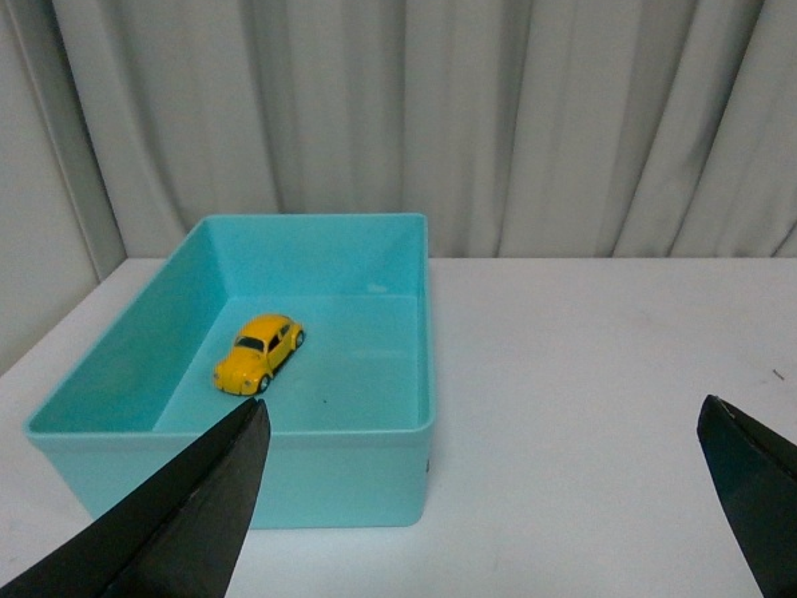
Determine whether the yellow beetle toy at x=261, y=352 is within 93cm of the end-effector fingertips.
yes
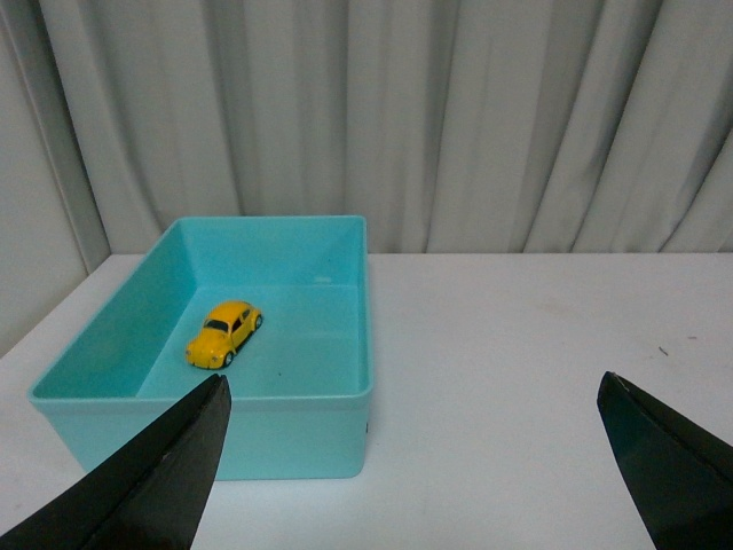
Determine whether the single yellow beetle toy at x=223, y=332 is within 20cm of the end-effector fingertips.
no
